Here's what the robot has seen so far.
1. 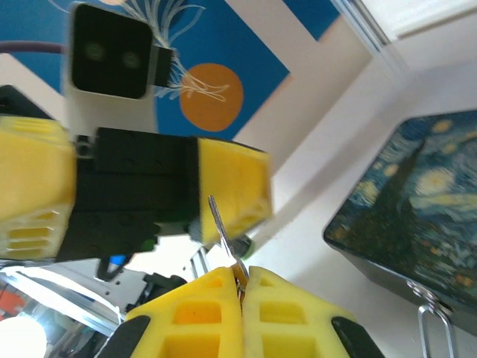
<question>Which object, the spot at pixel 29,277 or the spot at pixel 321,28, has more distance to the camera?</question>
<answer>spot at pixel 321,28</answer>
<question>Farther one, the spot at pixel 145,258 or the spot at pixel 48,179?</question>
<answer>spot at pixel 145,258</answer>
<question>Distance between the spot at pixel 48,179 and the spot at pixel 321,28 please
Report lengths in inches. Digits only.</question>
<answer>33.4</answer>
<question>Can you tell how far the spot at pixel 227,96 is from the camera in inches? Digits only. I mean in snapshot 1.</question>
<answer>28.9</answer>
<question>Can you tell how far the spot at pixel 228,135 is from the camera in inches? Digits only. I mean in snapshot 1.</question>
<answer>29.6</answer>
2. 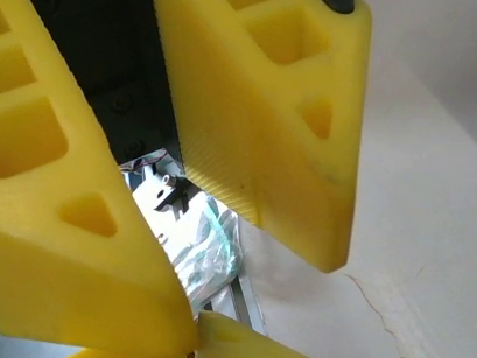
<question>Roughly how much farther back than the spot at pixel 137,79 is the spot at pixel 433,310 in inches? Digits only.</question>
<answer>3.8</answer>
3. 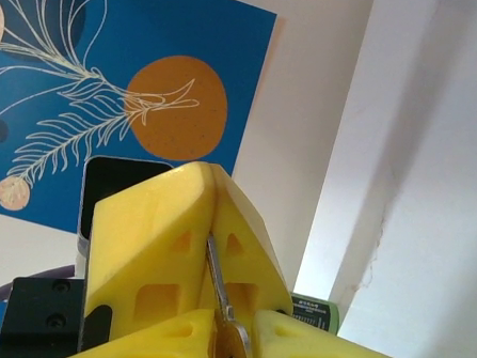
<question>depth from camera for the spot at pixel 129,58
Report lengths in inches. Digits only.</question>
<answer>25.2</answer>
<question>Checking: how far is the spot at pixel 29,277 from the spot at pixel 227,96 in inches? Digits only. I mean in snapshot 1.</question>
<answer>23.1</answer>
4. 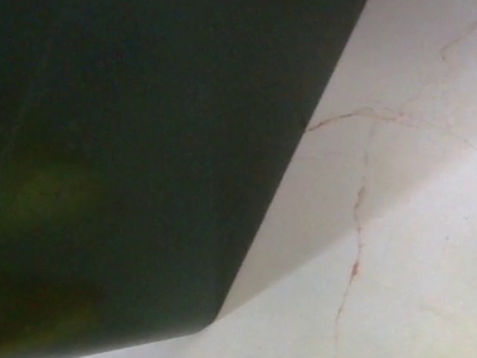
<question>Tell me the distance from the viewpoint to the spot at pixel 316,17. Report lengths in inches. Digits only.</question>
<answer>3.9</answer>
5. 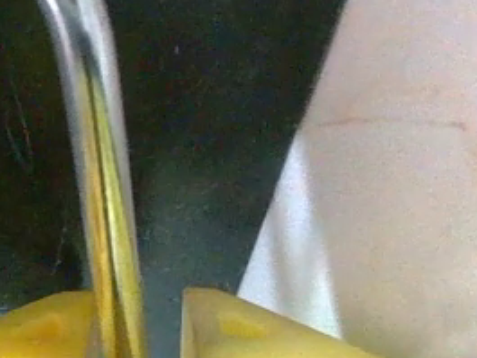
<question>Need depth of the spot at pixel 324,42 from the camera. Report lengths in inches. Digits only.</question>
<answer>3.6</answer>
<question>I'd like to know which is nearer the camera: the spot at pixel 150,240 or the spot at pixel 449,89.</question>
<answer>spot at pixel 449,89</answer>
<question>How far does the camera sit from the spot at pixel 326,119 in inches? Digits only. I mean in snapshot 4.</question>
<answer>4.5</answer>
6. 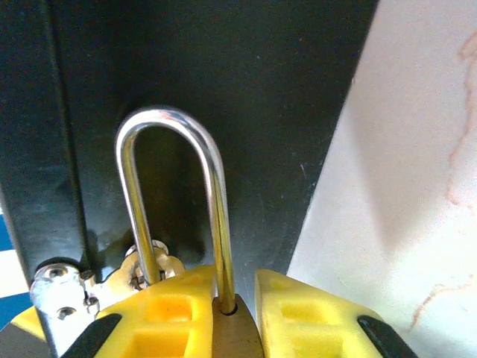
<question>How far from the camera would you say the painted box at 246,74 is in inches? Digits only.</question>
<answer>3.0</answer>
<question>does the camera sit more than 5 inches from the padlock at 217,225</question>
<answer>no</answer>
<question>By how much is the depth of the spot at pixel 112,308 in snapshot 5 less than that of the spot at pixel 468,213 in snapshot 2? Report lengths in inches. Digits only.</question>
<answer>5.9</answer>
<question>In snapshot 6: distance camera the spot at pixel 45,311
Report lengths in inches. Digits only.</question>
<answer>3.9</answer>
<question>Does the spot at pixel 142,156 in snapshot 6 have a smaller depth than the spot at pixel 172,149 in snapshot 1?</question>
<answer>yes</answer>
